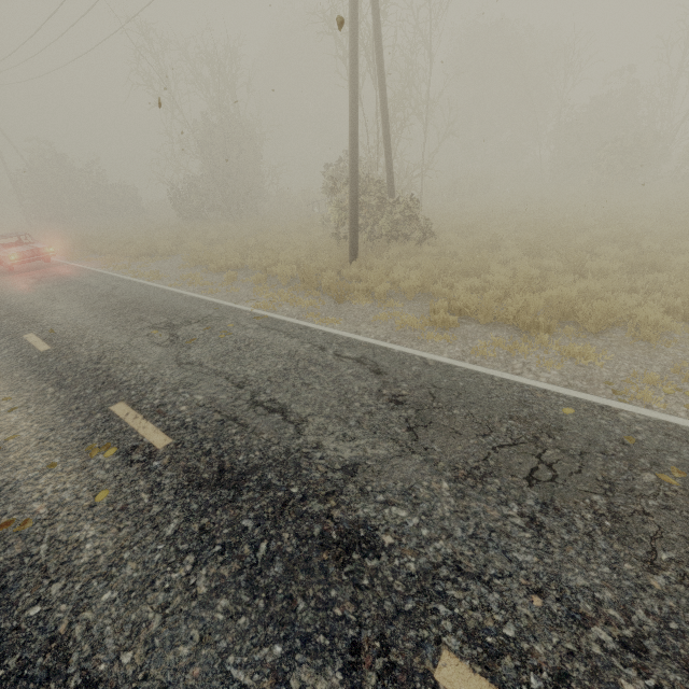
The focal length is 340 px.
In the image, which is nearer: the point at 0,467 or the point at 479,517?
the point at 479,517

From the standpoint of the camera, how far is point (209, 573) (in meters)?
2.77

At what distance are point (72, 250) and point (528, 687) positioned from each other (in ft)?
84.9

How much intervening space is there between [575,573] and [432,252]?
33.6 feet

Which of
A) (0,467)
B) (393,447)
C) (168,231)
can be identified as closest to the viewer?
(393,447)

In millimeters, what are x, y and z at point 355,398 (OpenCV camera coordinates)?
(154, 740, 4688)

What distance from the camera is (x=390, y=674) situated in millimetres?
2123

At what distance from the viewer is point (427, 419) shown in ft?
13.8

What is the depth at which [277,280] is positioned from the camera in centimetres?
1095

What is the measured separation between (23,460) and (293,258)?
31.9 ft

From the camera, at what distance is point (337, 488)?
3.38 meters

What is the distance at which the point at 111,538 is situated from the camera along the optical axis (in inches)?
123

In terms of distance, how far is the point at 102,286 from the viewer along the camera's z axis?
11328mm

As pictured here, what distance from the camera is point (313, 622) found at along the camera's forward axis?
2.40 meters

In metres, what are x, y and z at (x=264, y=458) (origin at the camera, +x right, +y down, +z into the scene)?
(-0.89, 1.26, 3.83)

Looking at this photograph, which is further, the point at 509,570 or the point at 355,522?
the point at 355,522

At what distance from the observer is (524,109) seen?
3073 centimetres

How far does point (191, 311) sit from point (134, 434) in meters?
4.65

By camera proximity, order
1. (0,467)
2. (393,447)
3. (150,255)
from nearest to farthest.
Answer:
(393,447) → (0,467) → (150,255)

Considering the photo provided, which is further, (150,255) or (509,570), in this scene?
(150,255)
